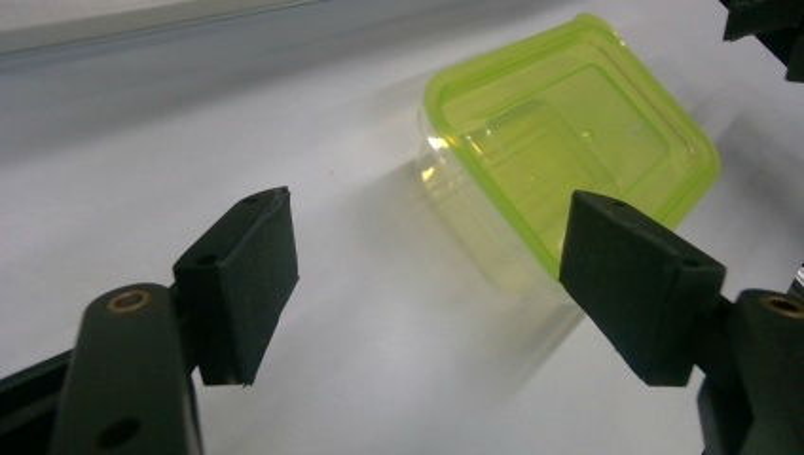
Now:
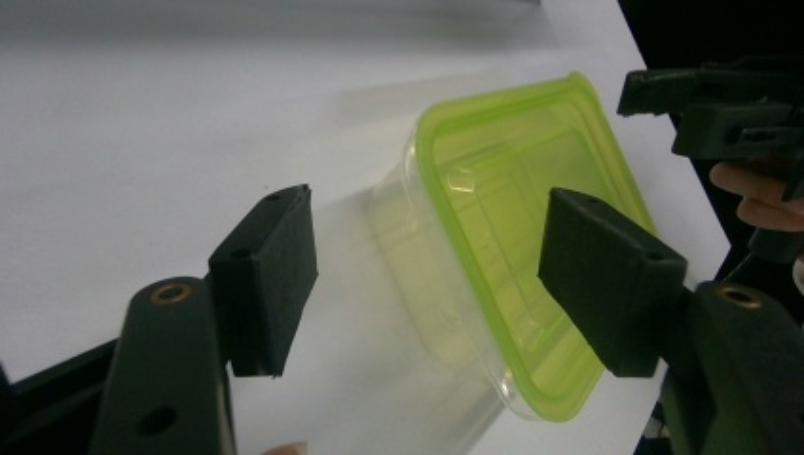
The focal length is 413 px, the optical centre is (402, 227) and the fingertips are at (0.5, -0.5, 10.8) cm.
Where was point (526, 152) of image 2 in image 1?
[544, 95]
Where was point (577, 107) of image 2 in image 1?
[591, 43]
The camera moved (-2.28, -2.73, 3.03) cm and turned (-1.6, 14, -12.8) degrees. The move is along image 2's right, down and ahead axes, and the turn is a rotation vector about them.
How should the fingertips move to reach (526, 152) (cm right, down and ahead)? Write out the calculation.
In image 1: (544, 95)
Lens distortion: small
Without the rotation = (544, 95) rotated by (1.6, -14, 12.8) degrees = (465, 113)
Disparity in x = 465 - 526 = -61 px
Pixels from centre = 465 - 402 = 63 px
Depth = (focal length * move right - pixels from centre * move ahead) / disparity = (413 * (-2.28) - 63 * 3.03) / (-61) = (-941.64 - 190.89) / (-61) = -1132.53 / (-61) = 18.6 cm
Right of the camera = (x - centre x) * depth / focal length = (526 - 402) * 18.6 / 413 = 5.6 cm
Down from the camera = (y - centre y) * depth / focal length = (152 - 227) * 18.6 / 413 = -3.4 cm
Offset = (right, down, depth) - fingertips = (5.6, -3.4, 18.6) - (0.5, -0.5, 10.8) = (5.1, -2.9, 7.8) cm
Between the fingers? no
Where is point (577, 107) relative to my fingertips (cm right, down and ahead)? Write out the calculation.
In image 1: (591, 43)
Lens distortion: small
Without the rotation = (591, 43) rotated by (1.6, -14, 12.8) degrees = (515, 78)
Disparity in x = 515 - 577 = -62 px
Pixels from centre = 515 - 402 = 113 px
Depth = (focal length * move right - pixels from centre * move ahead) / disparity = (413 * (-2.28) - 113 * 3.03) / (-62) = (-941.64 - 342.39) / (-62) = -1284.03 / (-62) = 20.7 cm
Right of the camera = (x - centre x) * depth / focal length = (577 - 402) * 20.7 / 413 = 8.8 cm
Down from the camera = (y - centre y) * depth / focal length = (107 - 227) * 20.7 / 413 = -6.0 cm
Offset = (right, down, depth) - fingertips = (8.8, -6.0, 20.7) - (0.5, -0.5, 10.8) = (8.3, -5.5, 9.9) cm
Between the fingers? no
